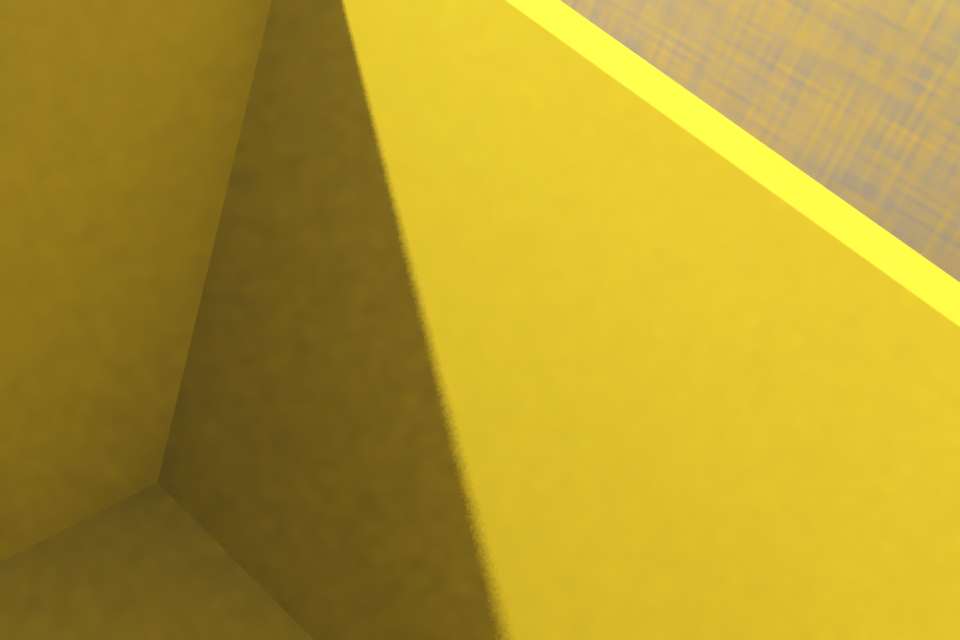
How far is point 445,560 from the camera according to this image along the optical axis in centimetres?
32.0

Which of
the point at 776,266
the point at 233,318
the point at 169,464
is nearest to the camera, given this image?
the point at 776,266

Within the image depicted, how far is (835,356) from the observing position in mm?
242

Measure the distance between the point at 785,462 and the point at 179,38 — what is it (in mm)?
132

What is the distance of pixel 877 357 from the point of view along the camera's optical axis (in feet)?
0.777

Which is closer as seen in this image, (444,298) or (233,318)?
(444,298)

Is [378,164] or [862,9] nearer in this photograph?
[378,164]

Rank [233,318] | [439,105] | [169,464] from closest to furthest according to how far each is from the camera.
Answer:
[439,105] < [233,318] < [169,464]

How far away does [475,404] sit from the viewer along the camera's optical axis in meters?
0.299

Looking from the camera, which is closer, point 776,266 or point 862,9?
point 776,266

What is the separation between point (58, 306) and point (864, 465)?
15.9 centimetres

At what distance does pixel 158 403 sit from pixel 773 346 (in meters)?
0.165

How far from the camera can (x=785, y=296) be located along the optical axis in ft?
0.801

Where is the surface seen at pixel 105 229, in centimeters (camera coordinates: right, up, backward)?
(-7.3, 1.8, -30.5)

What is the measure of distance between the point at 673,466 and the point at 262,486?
0.118 meters

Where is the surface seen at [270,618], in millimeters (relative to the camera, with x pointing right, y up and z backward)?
(-49, -69, -362)

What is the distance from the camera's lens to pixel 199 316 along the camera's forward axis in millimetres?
348

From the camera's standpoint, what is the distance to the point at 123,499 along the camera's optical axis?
0.375 meters

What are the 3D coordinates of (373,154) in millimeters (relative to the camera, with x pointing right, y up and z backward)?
(-20, 31, -294)

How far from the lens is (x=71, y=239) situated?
11.75 inches

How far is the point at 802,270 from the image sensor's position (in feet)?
0.789

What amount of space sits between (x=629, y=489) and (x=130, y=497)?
0.148 m

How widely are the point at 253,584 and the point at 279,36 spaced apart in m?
0.136
